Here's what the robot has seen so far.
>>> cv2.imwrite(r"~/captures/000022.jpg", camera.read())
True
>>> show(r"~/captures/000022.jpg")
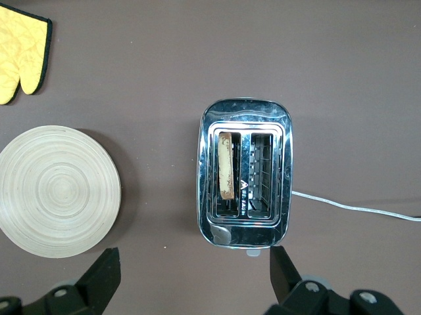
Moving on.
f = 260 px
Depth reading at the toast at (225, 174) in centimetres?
39.7 cm

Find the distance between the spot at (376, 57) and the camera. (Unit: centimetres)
57.1 cm

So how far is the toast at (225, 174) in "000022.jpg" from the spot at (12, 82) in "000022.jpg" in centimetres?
56.7 cm

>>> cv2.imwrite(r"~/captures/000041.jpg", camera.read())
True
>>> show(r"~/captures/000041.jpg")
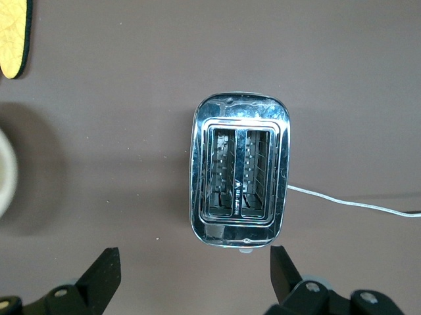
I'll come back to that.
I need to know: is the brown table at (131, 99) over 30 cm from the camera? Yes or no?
Yes

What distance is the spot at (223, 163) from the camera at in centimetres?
48.8 cm

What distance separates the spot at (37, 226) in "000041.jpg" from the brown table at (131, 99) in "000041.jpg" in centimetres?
38.0 cm

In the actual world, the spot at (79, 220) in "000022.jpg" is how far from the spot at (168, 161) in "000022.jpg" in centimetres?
24.8 cm

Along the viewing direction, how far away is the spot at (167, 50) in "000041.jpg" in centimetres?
55.2 cm

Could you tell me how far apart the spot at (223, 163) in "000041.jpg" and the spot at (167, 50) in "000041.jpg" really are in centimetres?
27.9 cm

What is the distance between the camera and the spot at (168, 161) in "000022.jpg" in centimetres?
60.0 cm

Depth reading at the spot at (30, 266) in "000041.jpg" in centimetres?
61.5 cm

